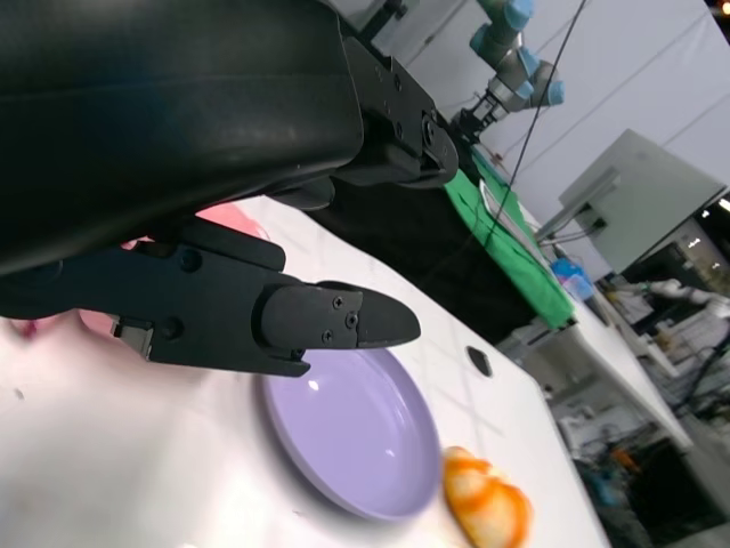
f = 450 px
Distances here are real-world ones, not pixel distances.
How distant is pixel (x=695, y=45) from pixel (x=181, y=400)? No need to be exact.
=> 235cm
In this picture, how far from the camera is pixel (x=445, y=336)? No need to be exact.
=> 73cm
How far back from the lens is pixel (x=484, y=312)? No need to be exact.
=> 113cm
